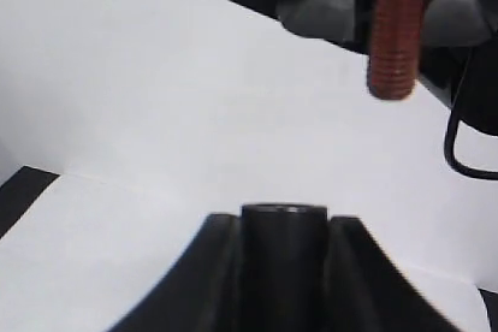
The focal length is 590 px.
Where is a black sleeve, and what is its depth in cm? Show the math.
Pixel: (282, 318)
Edges: (240, 299), (324, 300)
Apparent size = sqrt((324 - 240)^2 + (300 - 299)^2) = 84 px
Real size ≈ 1.5 cm
Distance from the camera = focal length * real size / apparent size = 590 * 1.5 / 84 = 10.5 cm
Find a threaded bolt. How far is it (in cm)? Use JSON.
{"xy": [392, 53], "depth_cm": 9.8}
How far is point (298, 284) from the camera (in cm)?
10.4
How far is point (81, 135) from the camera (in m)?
0.76
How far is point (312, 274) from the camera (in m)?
0.10
